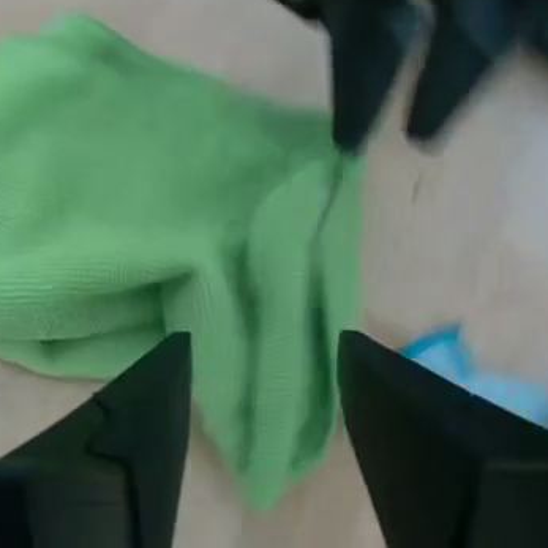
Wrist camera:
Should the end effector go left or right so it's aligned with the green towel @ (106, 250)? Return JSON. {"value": "left"}
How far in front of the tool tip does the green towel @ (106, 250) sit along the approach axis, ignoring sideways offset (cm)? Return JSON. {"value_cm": 8.0}
